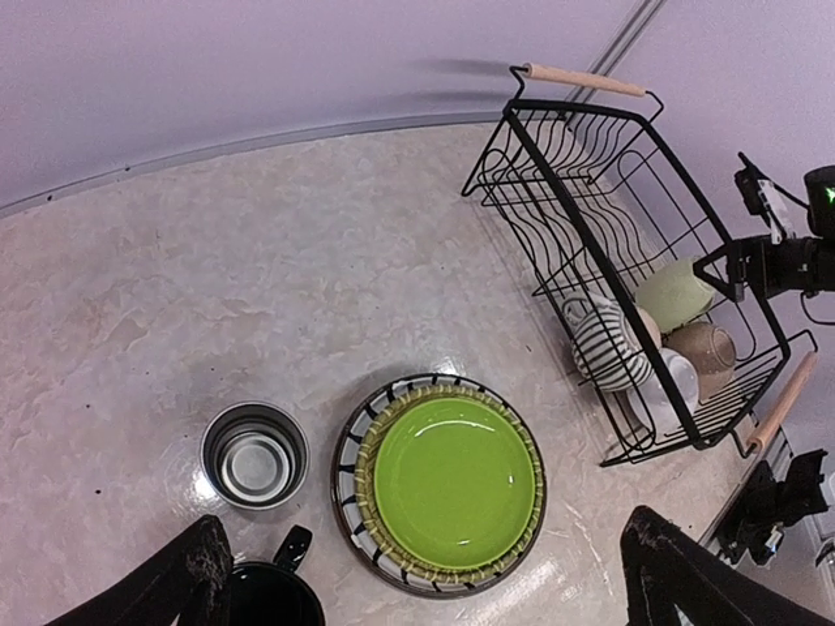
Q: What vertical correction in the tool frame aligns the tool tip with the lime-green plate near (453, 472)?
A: 0.208 m down.
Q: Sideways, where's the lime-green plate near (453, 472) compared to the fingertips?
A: 0.030 m right.
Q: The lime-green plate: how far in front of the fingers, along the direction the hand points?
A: Roughly 0.225 m.
